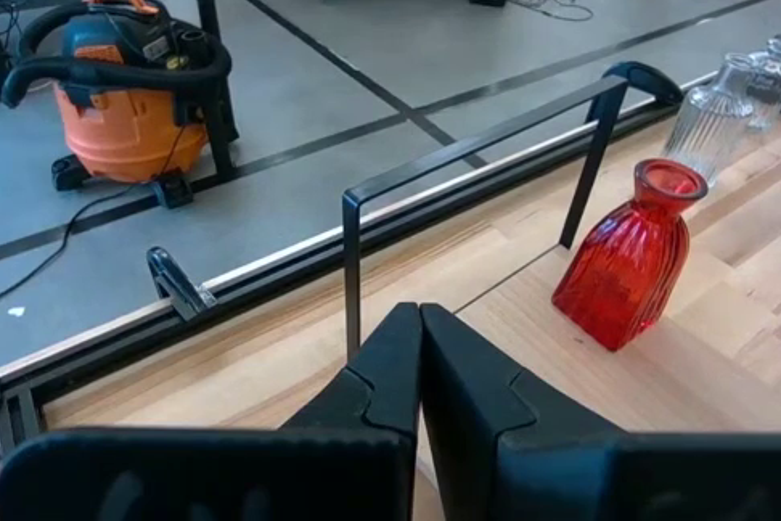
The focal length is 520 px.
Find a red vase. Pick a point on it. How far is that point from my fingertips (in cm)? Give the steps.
Where the fingertips would meet: pixel (424, 327), depth ~ 11.0 cm
Red vase: pixel (617, 285), depth ~ 30.9 cm
Ahead = object depth - fingertip depth = 30.9 - 11.0 = 19.9 cm
Right of the fingertips ~ 13.4 cm
Down from the fingertips ~ 1.0 cm
Total distance = sqrt(ahead**2 + right**2 + down**2) = sqrt(19.9**2 + 13.4**2 + 1.0**2) = 24.0 cm
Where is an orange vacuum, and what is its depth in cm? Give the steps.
Location: (139, 71)
Opposite edges: (9, 77), (222, 108)
Size in the image = sqrt((222 - 9)**2 + (108 - 77)**2) = 215 px
True size ~ 66.9 cm
Depth = focal length * true size / size in the image = 520 * 66.9 / 215 = 161.8 cm
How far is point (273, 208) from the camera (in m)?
1.825
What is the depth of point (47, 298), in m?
1.502
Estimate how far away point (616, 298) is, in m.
0.312
